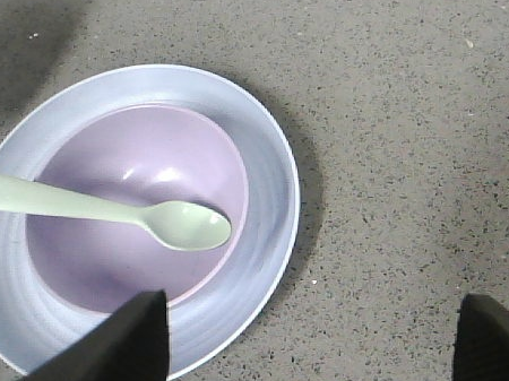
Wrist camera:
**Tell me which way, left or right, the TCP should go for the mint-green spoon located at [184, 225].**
left

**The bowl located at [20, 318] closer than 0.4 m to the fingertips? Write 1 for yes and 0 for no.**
1

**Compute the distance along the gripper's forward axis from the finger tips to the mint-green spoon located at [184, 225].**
0.229 m

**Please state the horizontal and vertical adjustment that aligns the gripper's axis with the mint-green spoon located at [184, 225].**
left 0.084 m, down 0.078 m

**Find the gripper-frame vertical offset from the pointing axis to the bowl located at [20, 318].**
down 0.129 m

